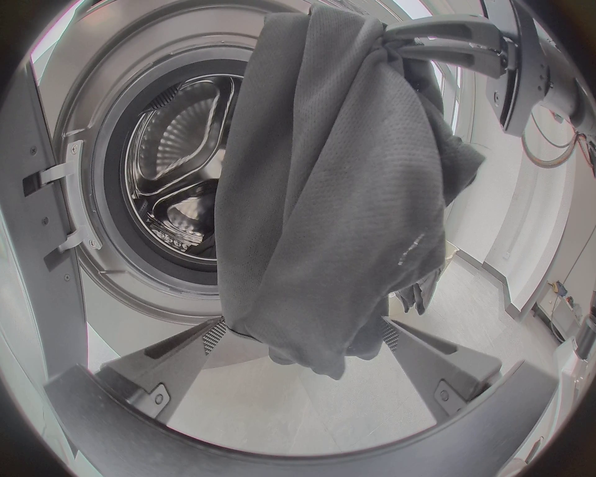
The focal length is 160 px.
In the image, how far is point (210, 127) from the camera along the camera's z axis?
12.57 inches

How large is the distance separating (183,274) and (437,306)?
1121 millimetres

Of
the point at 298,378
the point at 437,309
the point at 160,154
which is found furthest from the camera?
the point at 437,309

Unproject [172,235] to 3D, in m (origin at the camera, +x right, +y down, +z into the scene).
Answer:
(-0.367, -0.005, 0.397)

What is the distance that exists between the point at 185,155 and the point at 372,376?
82.2 centimetres

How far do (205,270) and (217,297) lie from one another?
56 millimetres

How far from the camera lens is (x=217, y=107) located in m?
0.308

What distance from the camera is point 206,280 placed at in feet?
0.747

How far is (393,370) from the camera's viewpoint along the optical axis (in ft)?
1.280

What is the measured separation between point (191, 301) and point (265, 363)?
320 mm

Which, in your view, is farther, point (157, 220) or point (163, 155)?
point (157, 220)

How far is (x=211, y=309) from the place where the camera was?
23.2 centimetres

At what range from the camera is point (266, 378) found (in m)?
0.345

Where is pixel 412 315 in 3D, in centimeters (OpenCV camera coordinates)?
(49.5, 33.6, 56.3)

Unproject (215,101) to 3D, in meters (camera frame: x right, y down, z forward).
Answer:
(-0.207, -0.341, 0.300)

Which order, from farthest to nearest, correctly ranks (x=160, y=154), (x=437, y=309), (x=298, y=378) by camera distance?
1. (x=437, y=309)
2. (x=298, y=378)
3. (x=160, y=154)

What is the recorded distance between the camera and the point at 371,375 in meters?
0.377

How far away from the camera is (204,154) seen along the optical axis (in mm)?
341

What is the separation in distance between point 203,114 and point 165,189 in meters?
0.217

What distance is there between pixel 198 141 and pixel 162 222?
249 mm

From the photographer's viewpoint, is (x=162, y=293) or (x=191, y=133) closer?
(x=162, y=293)

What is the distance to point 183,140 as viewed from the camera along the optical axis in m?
0.309

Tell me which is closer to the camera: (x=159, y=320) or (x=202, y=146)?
(x=159, y=320)
